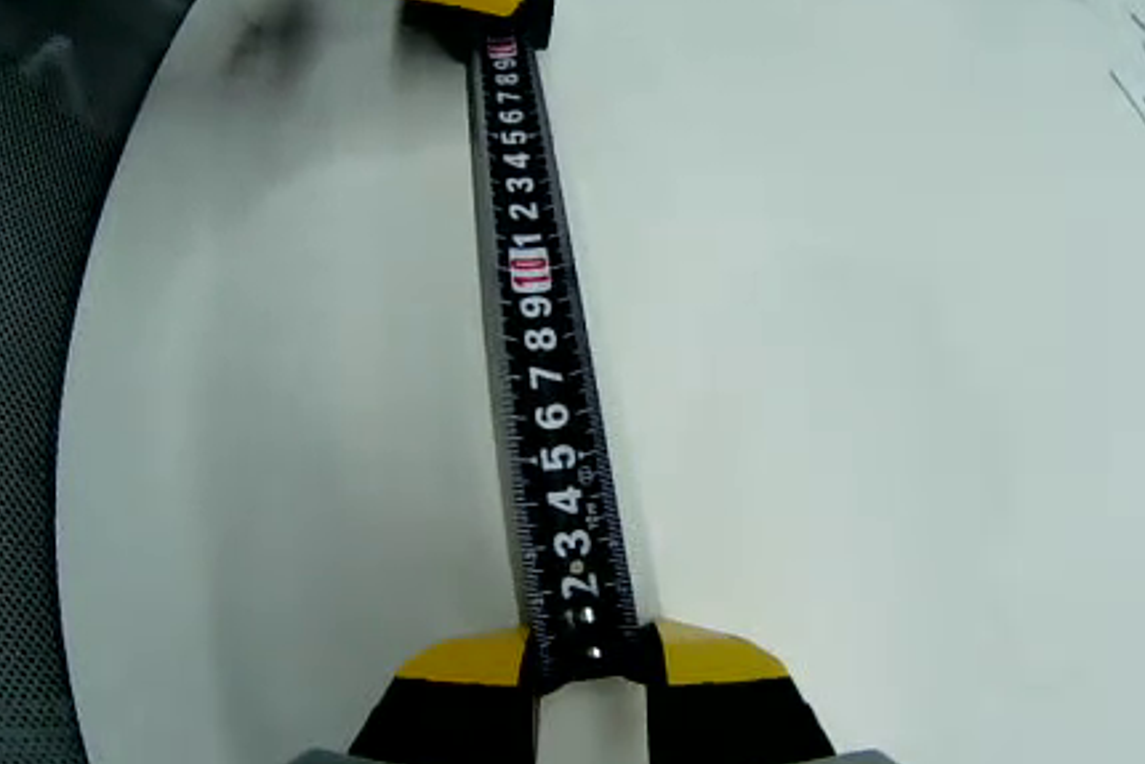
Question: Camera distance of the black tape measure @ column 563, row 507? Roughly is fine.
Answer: 5 in.

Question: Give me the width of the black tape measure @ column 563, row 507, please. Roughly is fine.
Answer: 1 in.

